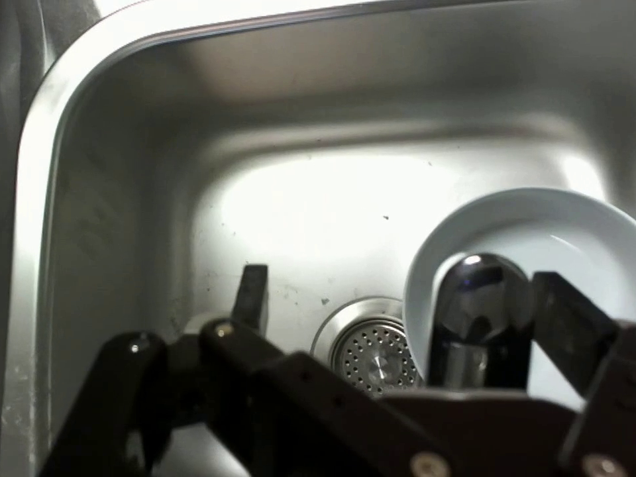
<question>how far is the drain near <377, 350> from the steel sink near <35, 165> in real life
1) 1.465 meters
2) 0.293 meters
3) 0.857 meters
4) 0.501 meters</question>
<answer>2) 0.293 meters</answer>
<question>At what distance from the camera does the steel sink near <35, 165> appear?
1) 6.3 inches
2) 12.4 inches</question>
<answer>2) 12.4 inches</answer>
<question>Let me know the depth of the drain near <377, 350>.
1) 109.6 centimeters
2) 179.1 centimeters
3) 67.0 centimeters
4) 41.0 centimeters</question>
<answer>4) 41.0 centimeters</answer>
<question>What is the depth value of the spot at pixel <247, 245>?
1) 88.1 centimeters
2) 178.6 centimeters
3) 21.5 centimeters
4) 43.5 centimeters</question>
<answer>4) 43.5 centimeters</answer>
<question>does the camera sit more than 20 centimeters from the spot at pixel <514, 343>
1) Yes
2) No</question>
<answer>2) No</answer>
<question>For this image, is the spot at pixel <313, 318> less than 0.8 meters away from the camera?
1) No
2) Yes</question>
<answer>2) Yes</answer>
